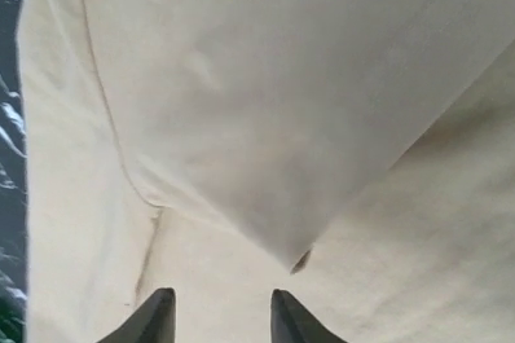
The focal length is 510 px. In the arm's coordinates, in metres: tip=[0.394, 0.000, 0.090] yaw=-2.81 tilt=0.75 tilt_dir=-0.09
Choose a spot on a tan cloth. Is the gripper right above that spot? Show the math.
Tan cloth: pixel (227, 77)
Spot straight below the gripper: (348, 204)
Offset right in the picture ≈ -0.061 m
Offset up in the picture ≈ 0.039 m
Picture right, in the arm's axes = (cos(yaw), sin(yaw)) = (cos(-2.81), sin(-2.81)) = (-0.946, -0.326)
Picture up, in the arm's axes = (-sin(yaw), cos(yaw)) = (0.326, -0.946)
Move = offset right * picture right + offset up * picture up = -0.061 * (-0.946, -0.326) + 0.039 * (0.326, -0.946) = (0.070, -0.017) m
New position = tip + move = (0.394, 0.000) + (0.070, -0.017) = (0.464, -0.017) m
Length of the move = sqrt(0.070^2 + (-0.017)^2) = 0.072 m
Lined up (within 0.02 m)? 0.072 >= 0.02, so no
